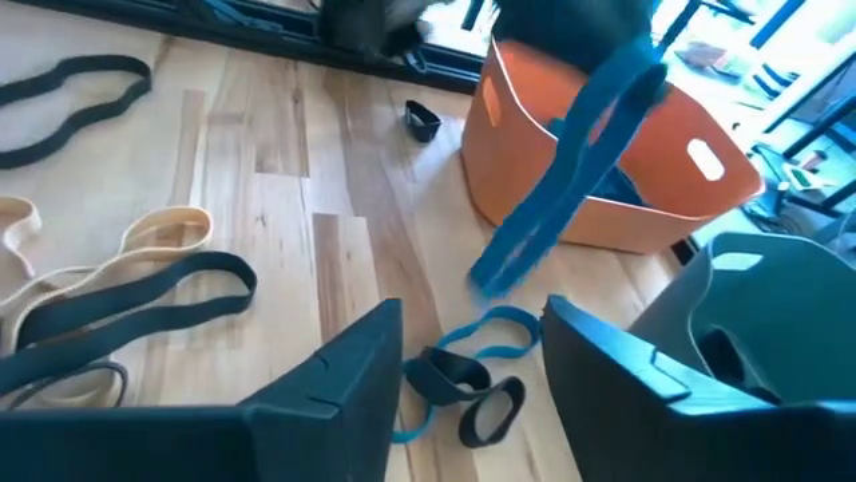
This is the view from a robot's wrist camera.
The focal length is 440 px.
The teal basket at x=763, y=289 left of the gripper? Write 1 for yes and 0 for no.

0

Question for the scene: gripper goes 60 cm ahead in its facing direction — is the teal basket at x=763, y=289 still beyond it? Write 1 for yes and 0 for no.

0

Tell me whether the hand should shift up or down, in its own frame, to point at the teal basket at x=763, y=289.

down

